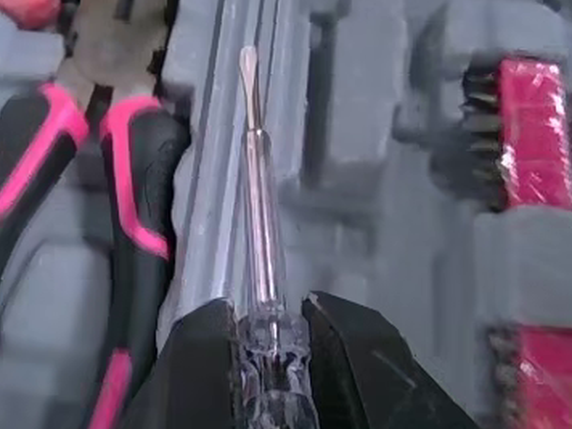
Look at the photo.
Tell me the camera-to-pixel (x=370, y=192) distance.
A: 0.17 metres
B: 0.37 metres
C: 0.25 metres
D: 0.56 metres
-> A: 0.17 metres
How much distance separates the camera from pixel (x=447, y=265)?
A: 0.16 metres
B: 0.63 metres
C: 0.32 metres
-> A: 0.16 metres
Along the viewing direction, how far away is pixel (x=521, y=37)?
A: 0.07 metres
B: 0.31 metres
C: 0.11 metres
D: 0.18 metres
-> D: 0.18 metres
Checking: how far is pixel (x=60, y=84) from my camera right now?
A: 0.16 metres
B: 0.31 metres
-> A: 0.16 metres
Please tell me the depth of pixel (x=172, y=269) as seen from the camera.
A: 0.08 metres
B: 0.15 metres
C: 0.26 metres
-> B: 0.15 metres
